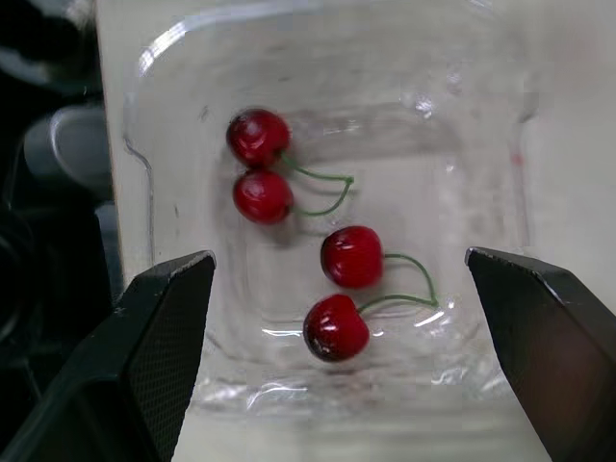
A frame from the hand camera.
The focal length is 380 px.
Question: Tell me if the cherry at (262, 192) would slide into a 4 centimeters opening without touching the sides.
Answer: Yes.

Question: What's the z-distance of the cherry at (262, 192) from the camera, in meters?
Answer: Its depth is about 0.182 meters.

